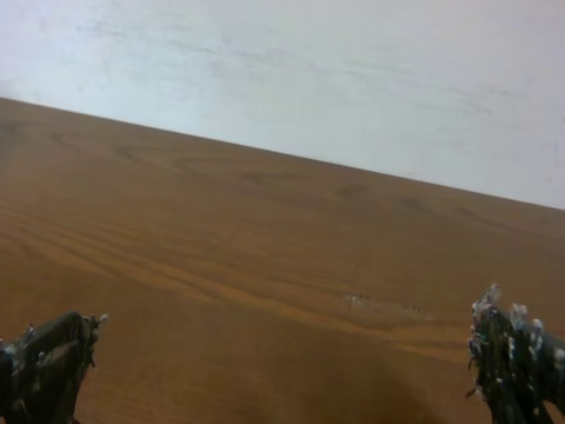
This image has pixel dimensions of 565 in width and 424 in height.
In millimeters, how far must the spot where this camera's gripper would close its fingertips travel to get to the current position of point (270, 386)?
196

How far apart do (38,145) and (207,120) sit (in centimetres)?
24.8

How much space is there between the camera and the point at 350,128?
1.919ft

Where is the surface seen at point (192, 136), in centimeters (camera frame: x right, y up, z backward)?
(-15.1, 12.7, -63.6)

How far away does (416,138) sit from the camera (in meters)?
0.574

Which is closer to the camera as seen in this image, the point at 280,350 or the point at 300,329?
the point at 280,350

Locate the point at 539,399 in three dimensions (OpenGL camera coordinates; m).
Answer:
(0.047, -0.034, -0.070)

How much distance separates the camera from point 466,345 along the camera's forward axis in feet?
1.068

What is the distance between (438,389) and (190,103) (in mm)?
521

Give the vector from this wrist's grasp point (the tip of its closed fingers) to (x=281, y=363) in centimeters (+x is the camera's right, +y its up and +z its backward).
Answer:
(0.1, -7.9, -19.2)

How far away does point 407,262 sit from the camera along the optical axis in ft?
1.366

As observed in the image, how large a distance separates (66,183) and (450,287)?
0.455 metres

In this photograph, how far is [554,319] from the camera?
1.206 feet

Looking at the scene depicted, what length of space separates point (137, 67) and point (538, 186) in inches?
25.38

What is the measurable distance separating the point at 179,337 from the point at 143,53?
0.472 metres

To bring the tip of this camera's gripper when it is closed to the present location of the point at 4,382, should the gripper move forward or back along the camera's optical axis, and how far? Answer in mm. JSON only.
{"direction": "back", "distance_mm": 27}

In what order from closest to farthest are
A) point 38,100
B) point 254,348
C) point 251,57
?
point 254,348 → point 251,57 → point 38,100

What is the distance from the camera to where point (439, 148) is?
1.884 ft

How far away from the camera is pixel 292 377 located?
0.278 m

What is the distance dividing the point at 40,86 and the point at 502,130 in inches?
29.31

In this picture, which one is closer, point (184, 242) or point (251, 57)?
point (184, 242)

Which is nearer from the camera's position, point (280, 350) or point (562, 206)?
point (280, 350)

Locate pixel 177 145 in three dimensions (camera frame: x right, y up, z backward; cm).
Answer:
(-16.5, 10.4, -59.6)

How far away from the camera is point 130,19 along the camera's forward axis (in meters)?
0.567

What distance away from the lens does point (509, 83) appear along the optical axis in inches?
20.34

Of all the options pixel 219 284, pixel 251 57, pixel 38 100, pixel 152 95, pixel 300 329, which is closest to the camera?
pixel 300 329

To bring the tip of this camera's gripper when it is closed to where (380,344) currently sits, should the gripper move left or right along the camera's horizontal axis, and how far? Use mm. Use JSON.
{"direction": "right", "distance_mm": 83}
